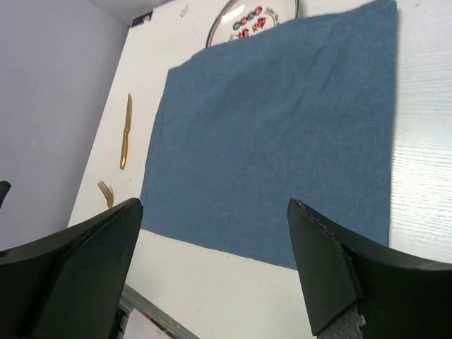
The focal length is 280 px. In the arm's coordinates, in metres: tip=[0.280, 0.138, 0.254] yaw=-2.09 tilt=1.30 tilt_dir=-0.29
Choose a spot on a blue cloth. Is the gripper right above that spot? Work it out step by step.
Blue cloth: at (275, 116)
Going straight down, the gripper lands at: (345, 239)
Offset right in the picture: about -0.079 m
Offset up in the picture: about 0.192 m
Picture right, in the arm's axes = (cos(yaw), sin(yaw)) = (cos(-2.09), sin(-2.09)) = (-0.496, -0.868)
Picture up, in the arm's axes = (-sin(yaw), cos(yaw)) = (0.868, -0.496)
Move = offset right * picture right + offset up * picture up = -0.079 * (-0.496, -0.868) + 0.192 * (0.868, -0.496) = (0.206, -0.027) m
New position = tip + move = (0.280, 0.138) + (0.206, -0.027) = (0.486, 0.111) m
Length of the move = sqrt(0.206^2 + (-0.027)^2) = 0.208 m
Lined up (within 0.02 m)? 0.208 >= 0.02, so no
